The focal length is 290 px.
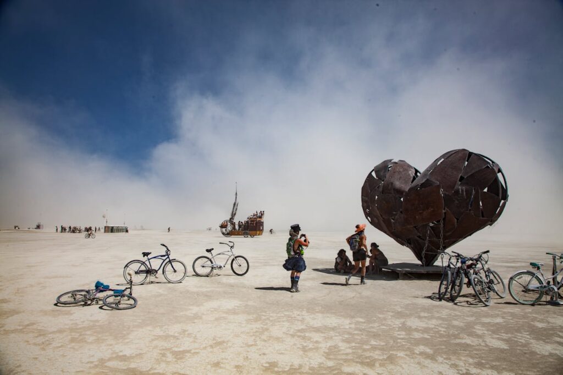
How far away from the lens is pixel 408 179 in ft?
37.7

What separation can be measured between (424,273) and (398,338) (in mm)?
7302

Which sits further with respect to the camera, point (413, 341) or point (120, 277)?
point (120, 277)

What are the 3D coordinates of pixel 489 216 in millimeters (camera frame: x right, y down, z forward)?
(7459, 1037, 10273)

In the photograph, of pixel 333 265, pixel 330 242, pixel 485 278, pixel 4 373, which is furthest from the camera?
pixel 330 242

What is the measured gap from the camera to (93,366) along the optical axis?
147 inches

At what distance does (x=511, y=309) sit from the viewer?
22.1 feet

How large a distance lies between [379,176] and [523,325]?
7739 millimetres

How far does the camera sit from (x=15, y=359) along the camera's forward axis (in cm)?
388

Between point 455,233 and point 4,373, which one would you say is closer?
point 4,373

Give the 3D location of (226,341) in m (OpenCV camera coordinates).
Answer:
(-0.89, 2.48, 4.60)

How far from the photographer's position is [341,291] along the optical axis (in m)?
8.45

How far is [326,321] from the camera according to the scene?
566 cm

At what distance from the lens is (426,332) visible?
5117 millimetres

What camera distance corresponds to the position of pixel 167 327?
5207mm

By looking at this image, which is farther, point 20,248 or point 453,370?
point 20,248

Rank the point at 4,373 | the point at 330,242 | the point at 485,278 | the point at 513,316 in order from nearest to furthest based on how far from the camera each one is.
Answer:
the point at 4,373 < the point at 513,316 < the point at 485,278 < the point at 330,242

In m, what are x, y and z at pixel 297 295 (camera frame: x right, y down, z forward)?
(0.43, 2.98, 7.89)

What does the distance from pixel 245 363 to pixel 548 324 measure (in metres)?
6.10

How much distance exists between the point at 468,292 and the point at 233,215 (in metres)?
39.5

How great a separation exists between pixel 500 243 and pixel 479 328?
133ft

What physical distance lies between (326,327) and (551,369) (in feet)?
10.3

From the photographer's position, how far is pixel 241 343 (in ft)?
14.9
